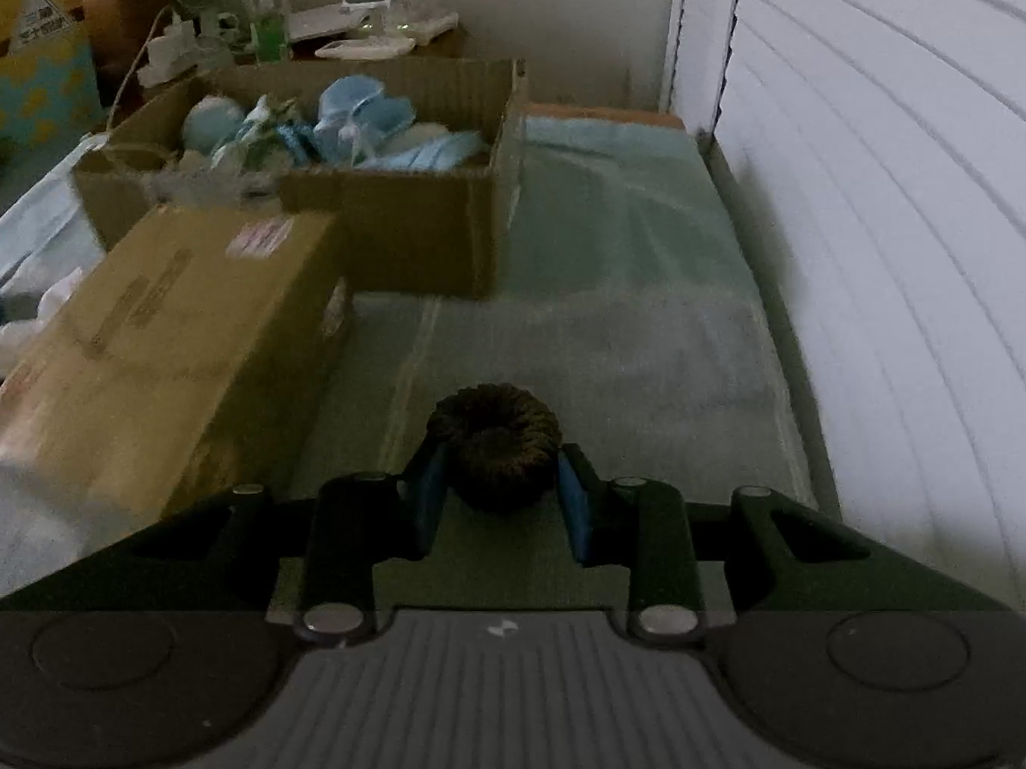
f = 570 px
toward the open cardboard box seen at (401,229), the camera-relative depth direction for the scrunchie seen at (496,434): farther
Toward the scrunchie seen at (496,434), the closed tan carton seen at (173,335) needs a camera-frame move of 9.6 centimeters to the right, 2.3 centimeters down and 1.4 centimeters back.
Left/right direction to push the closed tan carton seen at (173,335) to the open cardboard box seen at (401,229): right.
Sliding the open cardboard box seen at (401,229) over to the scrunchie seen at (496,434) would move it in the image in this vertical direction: down.
